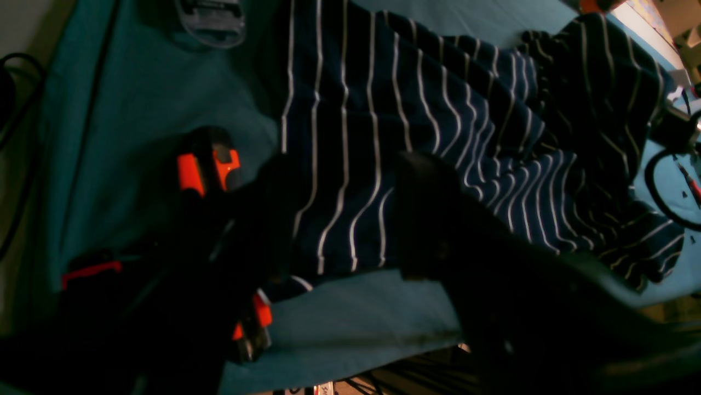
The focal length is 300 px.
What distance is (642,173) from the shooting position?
51.5 centimetres

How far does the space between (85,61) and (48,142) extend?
64 millimetres

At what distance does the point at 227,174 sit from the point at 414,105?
0.193m

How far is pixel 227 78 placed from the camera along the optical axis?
241 mm

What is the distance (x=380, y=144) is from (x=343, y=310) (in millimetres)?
143

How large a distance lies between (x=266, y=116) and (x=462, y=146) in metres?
0.195

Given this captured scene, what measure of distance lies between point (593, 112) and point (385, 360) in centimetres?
42.5

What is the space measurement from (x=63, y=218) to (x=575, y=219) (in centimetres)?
50.3

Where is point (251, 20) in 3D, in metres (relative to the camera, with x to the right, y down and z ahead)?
(-0.094, -0.161, 0.264)

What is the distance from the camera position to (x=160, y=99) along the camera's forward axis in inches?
8.45

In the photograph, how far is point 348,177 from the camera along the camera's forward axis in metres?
0.253

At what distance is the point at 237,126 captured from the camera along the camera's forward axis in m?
0.234

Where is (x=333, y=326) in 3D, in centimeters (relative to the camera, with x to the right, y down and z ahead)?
(-1.8, 9.7, 23.0)

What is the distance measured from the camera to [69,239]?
166 millimetres

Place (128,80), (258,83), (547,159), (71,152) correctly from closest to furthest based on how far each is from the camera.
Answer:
(71,152)
(128,80)
(258,83)
(547,159)

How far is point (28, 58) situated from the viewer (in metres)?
0.186

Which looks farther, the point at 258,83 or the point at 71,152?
the point at 258,83

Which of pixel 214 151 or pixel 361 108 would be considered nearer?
pixel 214 151

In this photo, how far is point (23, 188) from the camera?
0.548 ft

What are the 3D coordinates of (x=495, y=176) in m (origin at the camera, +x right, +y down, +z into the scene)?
(0.159, -0.027, 0.340)

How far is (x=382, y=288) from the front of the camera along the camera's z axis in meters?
0.255

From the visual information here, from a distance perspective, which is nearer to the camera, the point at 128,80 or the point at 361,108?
the point at 128,80

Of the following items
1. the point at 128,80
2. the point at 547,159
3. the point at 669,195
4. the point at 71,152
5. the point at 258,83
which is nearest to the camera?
the point at 71,152
